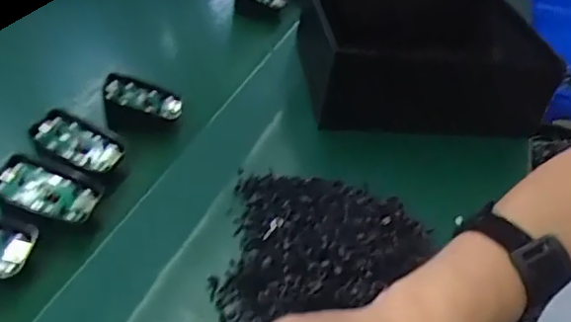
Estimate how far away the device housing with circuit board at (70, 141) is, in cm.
43.7
